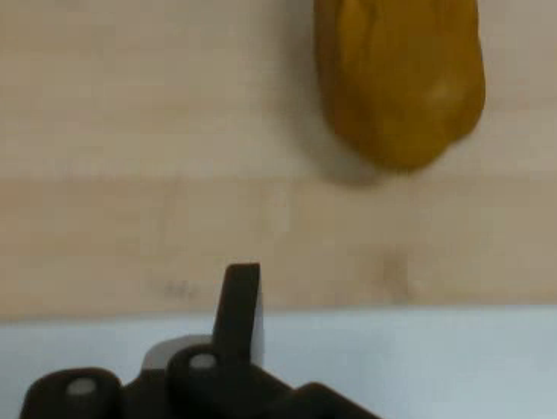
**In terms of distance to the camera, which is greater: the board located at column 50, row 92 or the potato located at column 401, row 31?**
The board.

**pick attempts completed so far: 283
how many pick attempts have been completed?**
283 pick attempts

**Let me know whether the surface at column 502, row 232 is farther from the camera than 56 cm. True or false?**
False.

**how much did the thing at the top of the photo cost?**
can't tell from a photo

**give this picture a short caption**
robot gripper near a lumpy orange-brown object

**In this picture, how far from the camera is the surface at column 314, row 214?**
30.8 cm.

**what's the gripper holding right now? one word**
nothing

